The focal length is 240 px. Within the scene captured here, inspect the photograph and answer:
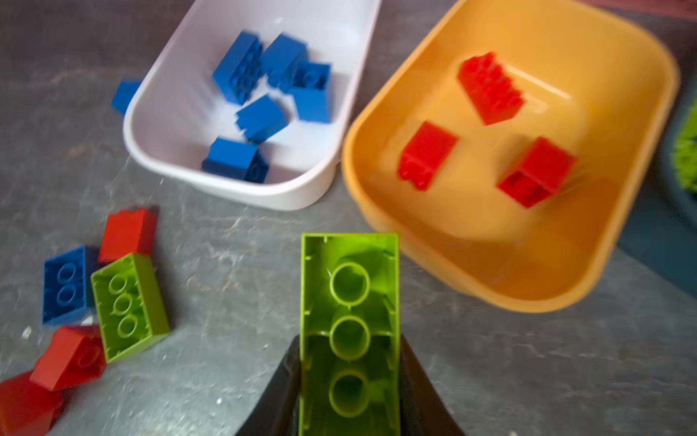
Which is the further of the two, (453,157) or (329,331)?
(453,157)

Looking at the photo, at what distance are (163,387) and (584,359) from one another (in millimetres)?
306

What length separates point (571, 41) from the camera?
21.5 cm

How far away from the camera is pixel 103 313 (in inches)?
7.03

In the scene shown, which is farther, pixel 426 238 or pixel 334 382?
pixel 426 238

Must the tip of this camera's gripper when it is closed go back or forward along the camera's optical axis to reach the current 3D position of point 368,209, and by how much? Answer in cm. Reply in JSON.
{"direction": "forward", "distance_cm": 5.5}

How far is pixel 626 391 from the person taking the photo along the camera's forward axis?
168 mm

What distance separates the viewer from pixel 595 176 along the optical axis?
0.179 meters

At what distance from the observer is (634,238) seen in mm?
181

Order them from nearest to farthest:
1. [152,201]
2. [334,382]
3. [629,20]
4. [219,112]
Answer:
[334,382] → [152,201] → [219,112] → [629,20]

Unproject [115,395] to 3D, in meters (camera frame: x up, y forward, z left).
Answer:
(-0.126, 0.179, 0.168)

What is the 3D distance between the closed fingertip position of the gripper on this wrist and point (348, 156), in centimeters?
10.7

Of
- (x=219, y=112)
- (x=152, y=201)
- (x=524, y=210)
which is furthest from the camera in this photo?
(x=219, y=112)

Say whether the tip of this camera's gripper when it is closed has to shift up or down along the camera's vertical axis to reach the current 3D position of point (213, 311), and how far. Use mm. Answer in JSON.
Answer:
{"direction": "down", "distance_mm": 25}

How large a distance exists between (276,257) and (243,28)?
242mm

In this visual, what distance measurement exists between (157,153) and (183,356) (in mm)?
147

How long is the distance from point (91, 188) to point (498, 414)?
0.390m

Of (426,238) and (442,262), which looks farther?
(426,238)

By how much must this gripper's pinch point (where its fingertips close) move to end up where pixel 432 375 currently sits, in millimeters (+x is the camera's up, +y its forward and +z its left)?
(-60, 81, -65)

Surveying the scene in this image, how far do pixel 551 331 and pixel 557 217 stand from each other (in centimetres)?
8.0

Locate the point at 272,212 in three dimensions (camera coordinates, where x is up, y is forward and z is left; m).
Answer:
(0.000, 0.222, 0.065)

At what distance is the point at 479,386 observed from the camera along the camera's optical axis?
173 mm

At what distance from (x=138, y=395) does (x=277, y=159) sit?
0.662ft

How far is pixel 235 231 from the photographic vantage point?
218 mm

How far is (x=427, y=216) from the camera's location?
21.2 cm

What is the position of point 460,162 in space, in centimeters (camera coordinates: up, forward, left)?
(4.3, 22.8, -10.8)

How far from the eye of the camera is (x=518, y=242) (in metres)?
0.200
